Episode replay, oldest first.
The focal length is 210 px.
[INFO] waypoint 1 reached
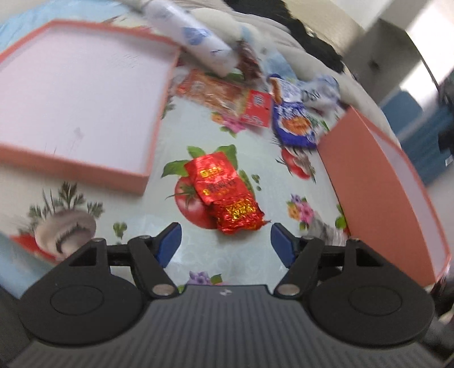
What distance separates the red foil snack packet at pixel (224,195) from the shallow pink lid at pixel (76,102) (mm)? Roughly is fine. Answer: My estimate is 221 mm.
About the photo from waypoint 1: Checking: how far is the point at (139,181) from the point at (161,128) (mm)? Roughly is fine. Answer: About 106 mm apart.
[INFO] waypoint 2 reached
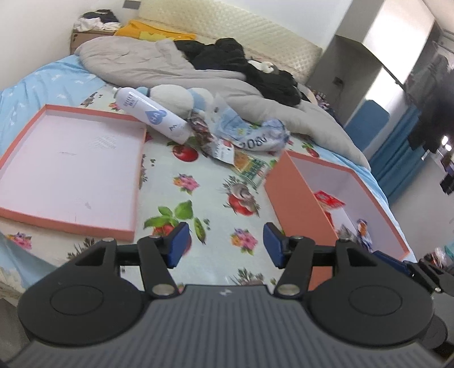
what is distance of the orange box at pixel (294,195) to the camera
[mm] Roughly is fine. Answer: Somewhere near 437 mm.
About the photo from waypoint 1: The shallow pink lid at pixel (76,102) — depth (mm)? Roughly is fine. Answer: Looks like 208 mm.
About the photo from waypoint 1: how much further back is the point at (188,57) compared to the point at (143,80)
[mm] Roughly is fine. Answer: Approximately 102 mm.
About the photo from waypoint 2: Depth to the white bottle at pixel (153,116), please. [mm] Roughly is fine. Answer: Maybe 475 mm.
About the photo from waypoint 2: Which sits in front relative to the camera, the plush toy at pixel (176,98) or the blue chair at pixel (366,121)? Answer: The plush toy is closer to the camera.
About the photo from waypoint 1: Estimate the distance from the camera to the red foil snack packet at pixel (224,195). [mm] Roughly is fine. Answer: That's 226 mm.
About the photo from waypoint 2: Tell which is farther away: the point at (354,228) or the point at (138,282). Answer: The point at (354,228) is deeper.
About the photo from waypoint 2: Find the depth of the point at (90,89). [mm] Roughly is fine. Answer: Roughly 584 mm from the viewpoint.
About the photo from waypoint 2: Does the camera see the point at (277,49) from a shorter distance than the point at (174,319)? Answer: No.
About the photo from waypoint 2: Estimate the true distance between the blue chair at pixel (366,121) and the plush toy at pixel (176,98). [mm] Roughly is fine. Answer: They're about 1868 mm apart.
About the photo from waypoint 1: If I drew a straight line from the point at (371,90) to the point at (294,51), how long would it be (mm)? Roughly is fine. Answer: Estimated: 1731 mm.
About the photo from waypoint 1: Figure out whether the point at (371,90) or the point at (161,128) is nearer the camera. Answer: Pretty sure it's the point at (161,128).
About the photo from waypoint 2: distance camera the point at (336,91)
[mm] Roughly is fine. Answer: About 2009 mm from the camera.
